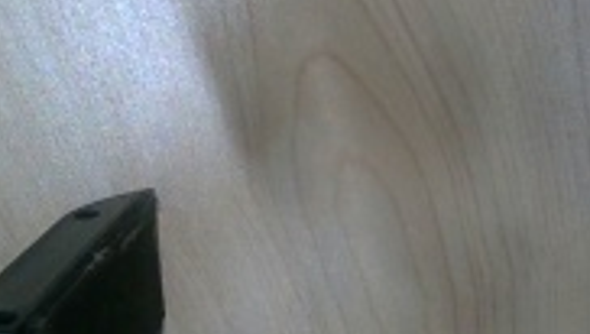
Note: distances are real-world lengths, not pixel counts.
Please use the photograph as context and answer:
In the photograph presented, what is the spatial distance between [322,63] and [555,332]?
79 mm

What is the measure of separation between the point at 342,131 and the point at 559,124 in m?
0.04

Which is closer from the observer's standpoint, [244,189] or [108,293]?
[108,293]

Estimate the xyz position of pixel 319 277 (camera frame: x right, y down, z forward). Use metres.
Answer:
(0.005, 0.023, 0.147)

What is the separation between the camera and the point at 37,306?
72mm

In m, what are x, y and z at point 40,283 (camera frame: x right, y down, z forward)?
(-0.027, 0.013, 0.077)

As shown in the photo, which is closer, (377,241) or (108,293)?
(108,293)

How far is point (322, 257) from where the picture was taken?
14.5cm

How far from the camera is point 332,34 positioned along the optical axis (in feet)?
0.43

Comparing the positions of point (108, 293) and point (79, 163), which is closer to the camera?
point (108, 293)

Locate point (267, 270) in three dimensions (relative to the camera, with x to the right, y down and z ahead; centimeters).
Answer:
(-0.5, 2.2, 14.7)

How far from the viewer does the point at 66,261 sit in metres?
0.08

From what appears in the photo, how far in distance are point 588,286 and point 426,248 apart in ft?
0.12

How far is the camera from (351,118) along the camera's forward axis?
0.14 metres

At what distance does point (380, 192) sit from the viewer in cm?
14.0

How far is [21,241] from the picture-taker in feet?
0.48

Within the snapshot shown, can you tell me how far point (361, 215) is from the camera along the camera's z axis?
0.14 m

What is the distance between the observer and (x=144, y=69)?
0.438 ft

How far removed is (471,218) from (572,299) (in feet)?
0.10

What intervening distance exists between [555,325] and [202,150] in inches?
3.33
